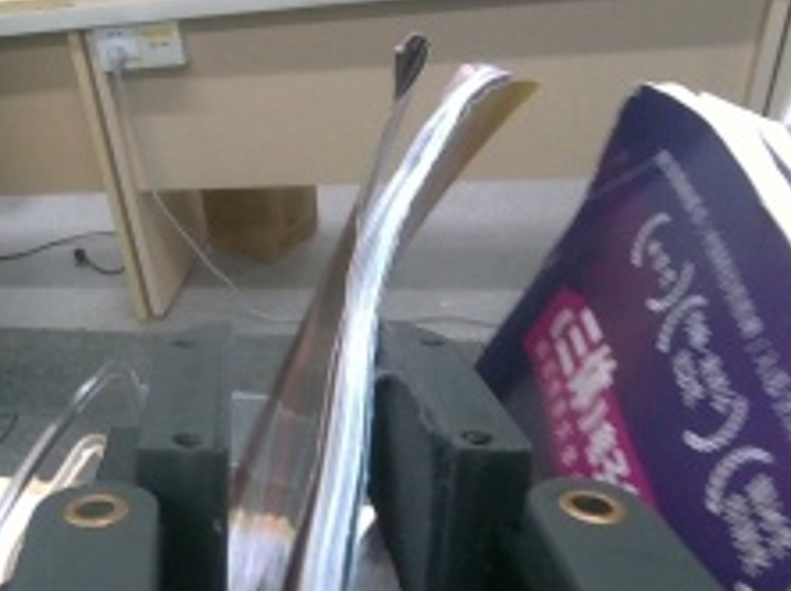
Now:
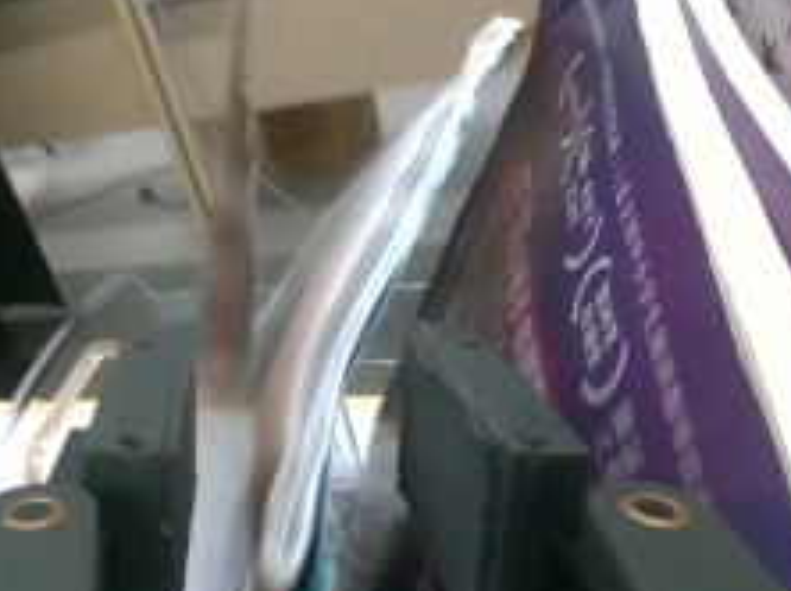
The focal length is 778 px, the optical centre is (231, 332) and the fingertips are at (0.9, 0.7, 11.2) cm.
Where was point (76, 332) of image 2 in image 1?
[70, 423]
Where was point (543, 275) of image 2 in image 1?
[648, 446]
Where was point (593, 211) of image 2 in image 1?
[727, 393]
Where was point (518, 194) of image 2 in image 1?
[579, 342]
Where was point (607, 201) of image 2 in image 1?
[750, 385]
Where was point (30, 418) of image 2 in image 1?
[26, 500]
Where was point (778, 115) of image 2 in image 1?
out of view
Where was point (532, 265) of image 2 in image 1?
[626, 428]
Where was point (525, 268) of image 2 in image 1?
[613, 429]
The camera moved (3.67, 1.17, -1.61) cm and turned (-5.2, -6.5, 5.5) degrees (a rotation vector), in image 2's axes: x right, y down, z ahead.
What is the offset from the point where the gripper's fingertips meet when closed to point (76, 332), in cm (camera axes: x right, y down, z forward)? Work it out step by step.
Same point in image 1: (70, 423)
Lens distortion: small
Without the rotation = (70, 423) rotated by (5.2, 6.5, -5.5) degrees = (167, 362)
Shift in x = 167 - 76 = 91 px
Pixels from centre = 167 - 231 = -64 px
Depth = (focal length × move right - pixels from centre × move ahead) / shift = (778 × 3.67 - (-64) × (-1.61)) / 91 = (2855.26 - 103.04) / 91 = 2752.22 / 91 = 30.2 cm
Right of the camera = (x - centre x) × depth / focal length = (76 - 231) × 30.2 / 778 = -6.0 cm
Down from the camera = (y - centre y) × depth / focal length = (332 - 332) × 30.2 / 778 = 0.0 cm
From the fingertips = (right, down, depth) - fingertips = (-6.0, 0.0, 30.2) - (0.9, 0.7, 11.2) = (-6.9, -0.7, 19.0) cm
Between the fingers? no
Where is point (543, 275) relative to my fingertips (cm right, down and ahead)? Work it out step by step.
Same point in image 1: (648, 446)
Lens distortion: small
Without the rotation = (648, 446) rotated by (5.2, 6.5, -5.5) degrees = (772, 333)
Shift in x = 772 - 543 = 229 px
Pixels from centre = 772 - 231 = 541 px
Depth = (focal length × move right - pixels from centre × move ahead) / shift = (778 × 3.67 - 541 × (-1.61)) / 229 = (2855.26 - (-871.01)) / 229 = 3726.27 / 229 = 16.3 cm
Right of the camera = (x - centre x) × depth / focal length = (543 - 231) × 16.3 / 778 = 6.5 cm
Down from the camera = (y - centre y) × depth / focal length = (275 - 332) × 16.3 / 778 = -1.2 cm
From the fingertips = (right, down, depth) - fingertips = (6.5, -1.2, 16.3) - (0.9, 0.7, 11.2) = (5.6, -1.9, 5.1) cm
Between the fingers? no
